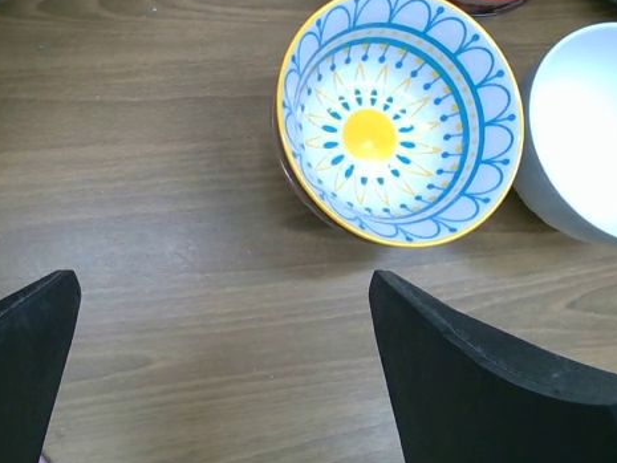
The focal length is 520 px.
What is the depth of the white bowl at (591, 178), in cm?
27.1
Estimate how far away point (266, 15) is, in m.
0.321
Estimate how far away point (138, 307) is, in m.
0.283
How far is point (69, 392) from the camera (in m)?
0.272
